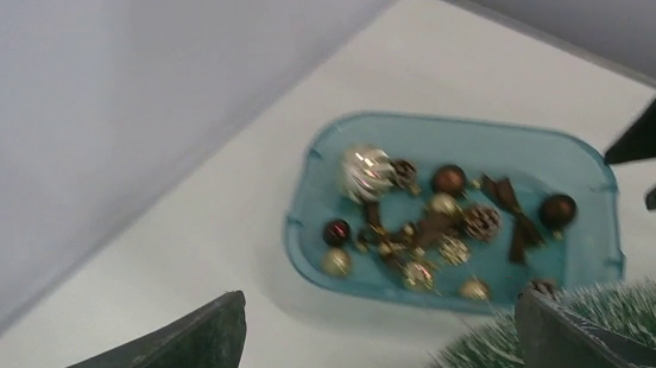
Please state which is smaller in reality, the pine cone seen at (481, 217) or the tray seen at (544, 163).

pine cone

How do I get the brown ball seen at (449, 181) to the location of the tray seen at (544, 163)? Answer in camera directions: left/right, up/down, forward/back. [meters] Count right and down and forward as positive.

(0.125, -0.025, 0.009)

